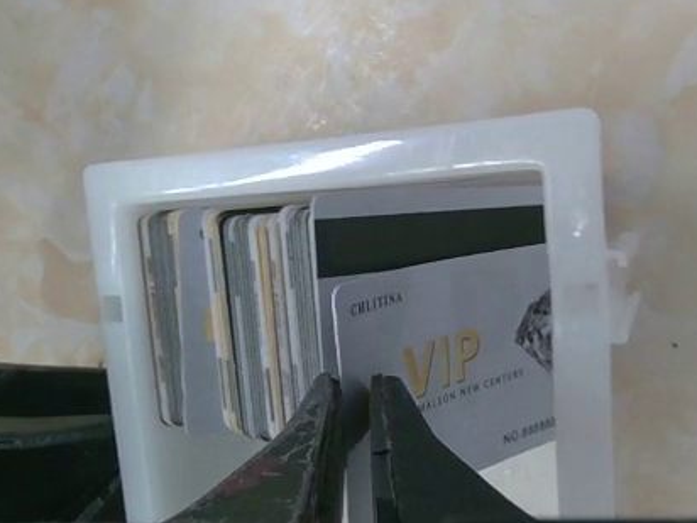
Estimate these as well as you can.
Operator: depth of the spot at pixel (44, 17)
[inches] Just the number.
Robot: 11.0
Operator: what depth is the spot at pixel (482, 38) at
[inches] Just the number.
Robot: 8.4
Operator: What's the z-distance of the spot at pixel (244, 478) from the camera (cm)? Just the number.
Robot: 9.1
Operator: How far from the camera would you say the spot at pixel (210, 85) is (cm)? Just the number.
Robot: 25.3
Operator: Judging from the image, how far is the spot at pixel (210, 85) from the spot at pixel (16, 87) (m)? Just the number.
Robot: 0.090
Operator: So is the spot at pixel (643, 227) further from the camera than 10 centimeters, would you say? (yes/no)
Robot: Yes
